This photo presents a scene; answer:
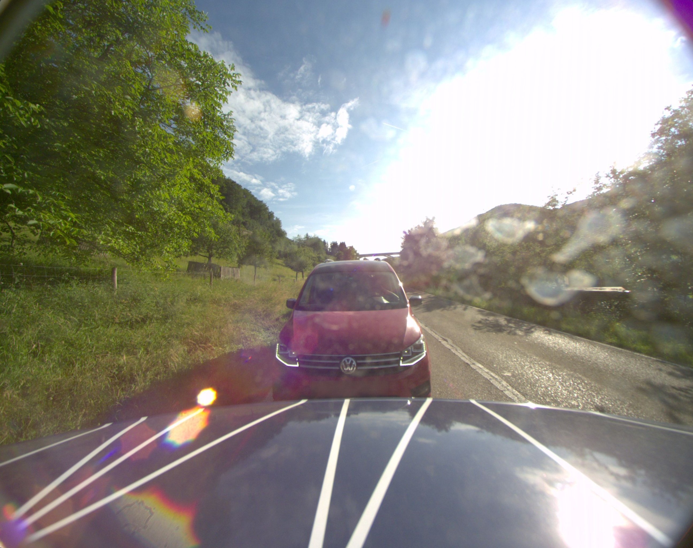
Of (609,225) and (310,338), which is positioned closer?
(310,338)

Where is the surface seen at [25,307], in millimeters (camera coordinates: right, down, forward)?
(-5962, 566, 4501)

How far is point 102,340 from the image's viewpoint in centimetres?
445

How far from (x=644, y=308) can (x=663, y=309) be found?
890 millimetres

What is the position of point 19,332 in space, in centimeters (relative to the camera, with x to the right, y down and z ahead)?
(-488, 83, 362)

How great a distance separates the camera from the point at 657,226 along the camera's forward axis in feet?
17.0

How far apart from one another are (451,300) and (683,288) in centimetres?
789

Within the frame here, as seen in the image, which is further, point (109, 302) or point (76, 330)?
point (109, 302)

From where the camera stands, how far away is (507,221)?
21648 mm

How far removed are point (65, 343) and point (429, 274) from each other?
24.3 m

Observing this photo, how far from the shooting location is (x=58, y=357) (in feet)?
11.8

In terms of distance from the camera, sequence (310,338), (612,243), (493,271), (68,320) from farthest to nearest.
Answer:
(493,271) > (612,243) > (68,320) > (310,338)

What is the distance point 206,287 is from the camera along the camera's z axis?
10008 millimetres

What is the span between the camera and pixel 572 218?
1573cm

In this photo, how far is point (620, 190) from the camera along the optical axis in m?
7.54

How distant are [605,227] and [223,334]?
1148 cm

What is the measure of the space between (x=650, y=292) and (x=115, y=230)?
13989mm

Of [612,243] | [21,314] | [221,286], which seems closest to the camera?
[21,314]

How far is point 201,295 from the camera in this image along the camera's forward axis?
898 cm

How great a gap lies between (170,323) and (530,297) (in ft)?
44.3

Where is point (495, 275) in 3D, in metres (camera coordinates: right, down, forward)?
(8.96, -0.06, 14.77)

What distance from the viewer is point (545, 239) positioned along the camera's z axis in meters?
16.4

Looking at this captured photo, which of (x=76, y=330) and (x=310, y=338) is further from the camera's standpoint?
(x=76, y=330)
